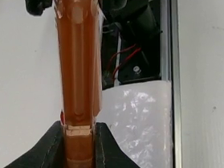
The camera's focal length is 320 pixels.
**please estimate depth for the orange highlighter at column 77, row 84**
~0.103 m

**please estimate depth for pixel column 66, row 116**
~0.113 m

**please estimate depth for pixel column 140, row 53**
~0.526 m

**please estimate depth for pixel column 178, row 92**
~0.466 m

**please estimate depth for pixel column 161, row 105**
~0.454 m

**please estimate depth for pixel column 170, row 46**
~0.518 m

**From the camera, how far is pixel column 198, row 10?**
~0.539 m

